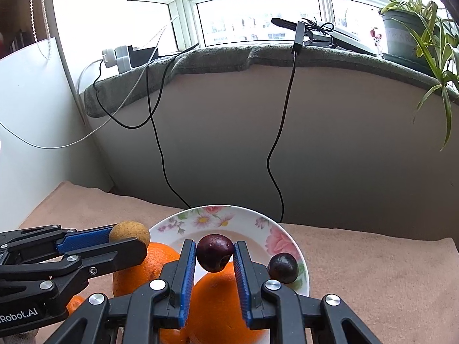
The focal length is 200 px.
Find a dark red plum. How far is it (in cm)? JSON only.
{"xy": [215, 252], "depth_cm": 11.1}
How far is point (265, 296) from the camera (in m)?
0.074
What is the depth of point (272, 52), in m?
0.216
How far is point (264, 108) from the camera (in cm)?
27.8
